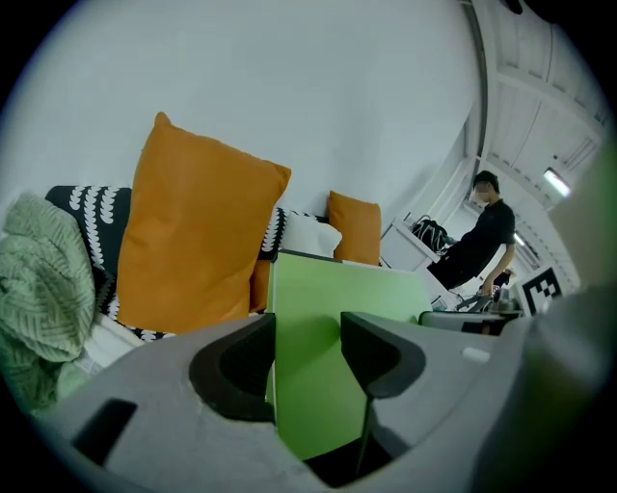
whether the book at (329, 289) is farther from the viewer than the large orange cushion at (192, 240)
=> No.
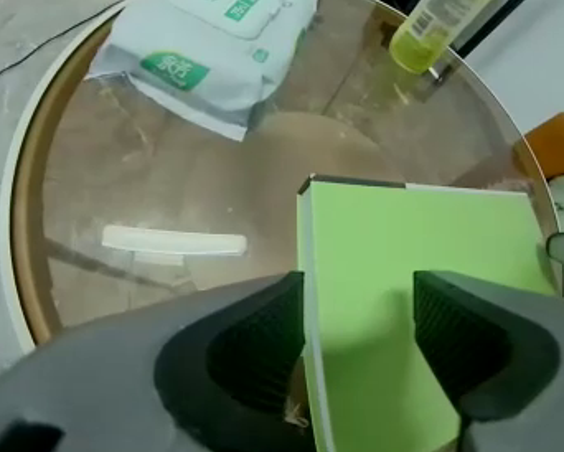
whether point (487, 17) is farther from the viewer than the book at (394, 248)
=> Yes.
